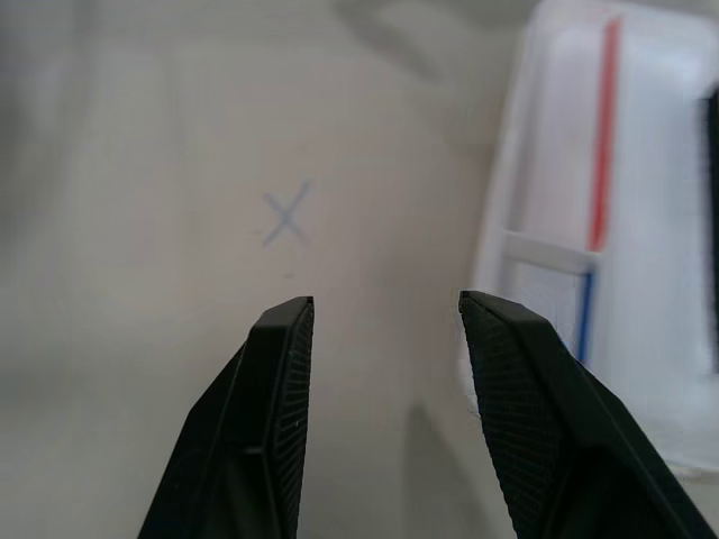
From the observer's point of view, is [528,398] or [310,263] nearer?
[528,398]

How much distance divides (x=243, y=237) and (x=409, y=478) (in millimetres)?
100

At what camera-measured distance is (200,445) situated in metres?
0.061

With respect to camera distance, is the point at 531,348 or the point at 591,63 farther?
the point at 591,63

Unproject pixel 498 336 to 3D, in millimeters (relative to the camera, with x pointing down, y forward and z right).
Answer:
(12, 78, 26)

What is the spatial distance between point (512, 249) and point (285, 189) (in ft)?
0.288

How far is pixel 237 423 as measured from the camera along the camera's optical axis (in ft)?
0.203

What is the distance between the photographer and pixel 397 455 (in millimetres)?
120

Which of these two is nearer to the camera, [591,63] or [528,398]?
[528,398]

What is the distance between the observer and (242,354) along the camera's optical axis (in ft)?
0.237

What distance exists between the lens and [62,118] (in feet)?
0.604

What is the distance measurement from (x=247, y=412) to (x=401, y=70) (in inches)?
7.00

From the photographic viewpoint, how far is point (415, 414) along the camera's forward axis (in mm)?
125

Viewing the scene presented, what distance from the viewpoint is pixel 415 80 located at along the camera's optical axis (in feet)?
0.639

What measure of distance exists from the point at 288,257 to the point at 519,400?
0.348ft

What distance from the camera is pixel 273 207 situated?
0.170 meters

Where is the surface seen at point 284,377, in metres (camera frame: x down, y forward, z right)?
(0.017, 0.068, -0.011)

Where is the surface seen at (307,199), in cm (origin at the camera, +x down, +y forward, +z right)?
(-2.7, 17.1, -1.8)

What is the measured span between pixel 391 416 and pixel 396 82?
143 millimetres

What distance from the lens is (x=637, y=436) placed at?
0.061m

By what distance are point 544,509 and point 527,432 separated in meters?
0.011
